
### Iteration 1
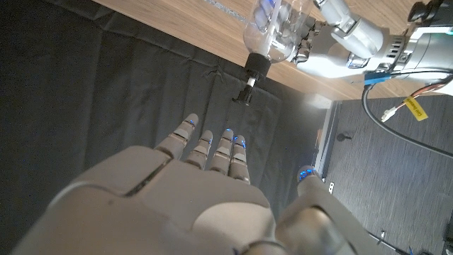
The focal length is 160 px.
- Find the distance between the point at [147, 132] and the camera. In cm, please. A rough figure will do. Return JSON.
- {"estimate_cm": 60}
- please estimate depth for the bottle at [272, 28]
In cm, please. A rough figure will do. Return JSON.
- {"estimate_cm": 19}

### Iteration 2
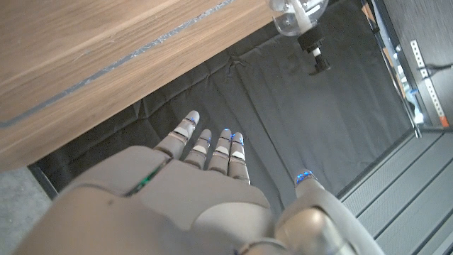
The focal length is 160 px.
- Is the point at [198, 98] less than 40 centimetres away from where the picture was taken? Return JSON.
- {"estimate": false}
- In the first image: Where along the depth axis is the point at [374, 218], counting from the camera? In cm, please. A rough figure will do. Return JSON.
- {"estimate_cm": 129}
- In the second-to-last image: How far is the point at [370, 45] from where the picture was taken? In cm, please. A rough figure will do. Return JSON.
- {"estimate_cm": 19}
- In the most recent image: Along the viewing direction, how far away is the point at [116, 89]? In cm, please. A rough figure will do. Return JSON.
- {"estimate_cm": 42}
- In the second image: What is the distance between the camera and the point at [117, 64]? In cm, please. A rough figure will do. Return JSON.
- {"estimate_cm": 34}
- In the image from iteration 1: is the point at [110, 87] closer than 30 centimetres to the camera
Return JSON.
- {"estimate": false}
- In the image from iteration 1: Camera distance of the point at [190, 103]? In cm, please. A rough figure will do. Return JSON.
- {"estimate_cm": 65}
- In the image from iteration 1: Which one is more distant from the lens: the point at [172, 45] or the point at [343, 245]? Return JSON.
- {"estimate": "point at [172, 45]"}
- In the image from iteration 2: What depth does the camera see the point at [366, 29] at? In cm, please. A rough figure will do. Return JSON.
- {"estimate_cm": 78}
